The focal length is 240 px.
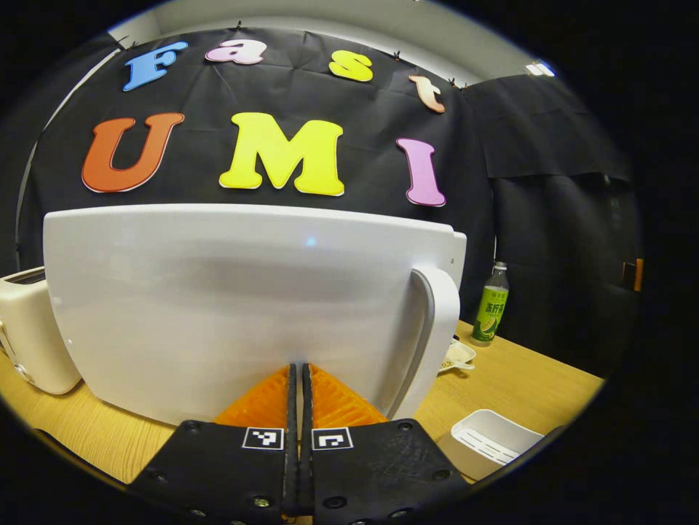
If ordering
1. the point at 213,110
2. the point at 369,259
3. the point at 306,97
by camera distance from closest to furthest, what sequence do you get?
1. the point at 369,259
2. the point at 213,110
3. the point at 306,97

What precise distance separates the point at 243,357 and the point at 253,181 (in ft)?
1.796

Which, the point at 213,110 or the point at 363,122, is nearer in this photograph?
the point at 213,110

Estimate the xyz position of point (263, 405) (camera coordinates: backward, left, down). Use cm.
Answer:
(-8.5, 3.7, 7.7)

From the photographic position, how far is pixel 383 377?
155 millimetres

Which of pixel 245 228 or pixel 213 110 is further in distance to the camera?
pixel 213 110

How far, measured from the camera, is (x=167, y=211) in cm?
9.6

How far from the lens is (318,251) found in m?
0.128

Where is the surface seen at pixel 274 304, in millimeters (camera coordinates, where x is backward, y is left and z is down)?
(-125, 42, 27)

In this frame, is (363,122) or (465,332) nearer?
(465,332)

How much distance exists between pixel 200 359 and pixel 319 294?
0.301 ft

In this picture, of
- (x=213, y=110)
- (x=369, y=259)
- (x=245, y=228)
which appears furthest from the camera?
(x=213, y=110)

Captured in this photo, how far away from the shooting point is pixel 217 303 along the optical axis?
11.4 centimetres

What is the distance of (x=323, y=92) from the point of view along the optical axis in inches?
23.72

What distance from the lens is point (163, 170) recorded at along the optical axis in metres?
0.405

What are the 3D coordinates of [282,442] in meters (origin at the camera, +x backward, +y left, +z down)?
(-0.054, 0.018, 0.069)

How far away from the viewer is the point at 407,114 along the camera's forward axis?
69.2 cm

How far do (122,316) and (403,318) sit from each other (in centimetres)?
18.9

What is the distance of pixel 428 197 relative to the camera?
72.7 cm

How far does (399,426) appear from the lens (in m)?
0.067

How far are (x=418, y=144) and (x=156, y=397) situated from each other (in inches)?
37.02

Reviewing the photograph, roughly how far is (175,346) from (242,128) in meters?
0.651

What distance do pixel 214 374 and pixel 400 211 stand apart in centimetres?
67.6
